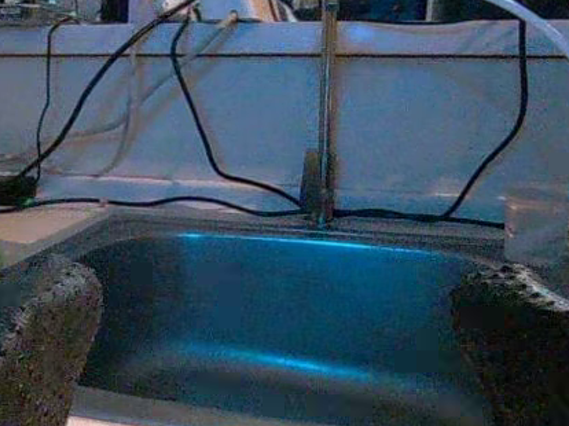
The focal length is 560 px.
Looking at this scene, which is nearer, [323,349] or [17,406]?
[17,406]

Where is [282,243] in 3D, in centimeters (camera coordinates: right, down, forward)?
(-0.3, 3.5, 62.2)

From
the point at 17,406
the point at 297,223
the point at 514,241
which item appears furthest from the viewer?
the point at 297,223

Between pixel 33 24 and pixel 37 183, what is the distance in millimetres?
208

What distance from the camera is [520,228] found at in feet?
1.83

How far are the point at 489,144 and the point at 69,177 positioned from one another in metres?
0.54

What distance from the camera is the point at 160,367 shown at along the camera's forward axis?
2.047 feet

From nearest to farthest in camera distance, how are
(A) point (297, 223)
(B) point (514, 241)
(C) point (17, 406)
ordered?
(C) point (17, 406) < (B) point (514, 241) < (A) point (297, 223)

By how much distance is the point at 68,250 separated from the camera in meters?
0.55

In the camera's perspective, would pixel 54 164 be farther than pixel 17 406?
Yes

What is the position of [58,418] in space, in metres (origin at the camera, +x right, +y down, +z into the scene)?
(-0.034, 0.031, 0.080)

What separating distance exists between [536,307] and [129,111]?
2.220ft

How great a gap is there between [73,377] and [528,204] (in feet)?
1.77

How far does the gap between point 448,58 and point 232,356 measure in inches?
16.46

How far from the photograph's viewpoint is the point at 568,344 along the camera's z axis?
7.7cm

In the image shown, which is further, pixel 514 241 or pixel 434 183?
pixel 434 183

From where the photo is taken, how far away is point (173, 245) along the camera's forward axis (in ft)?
2.05

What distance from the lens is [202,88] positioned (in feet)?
2.23

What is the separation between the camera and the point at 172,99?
2.264 feet

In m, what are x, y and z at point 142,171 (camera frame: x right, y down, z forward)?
(-0.191, -0.056, 0.731)

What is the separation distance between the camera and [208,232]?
632 millimetres

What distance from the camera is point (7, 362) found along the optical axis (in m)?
0.07

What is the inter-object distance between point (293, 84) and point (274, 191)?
130 millimetres
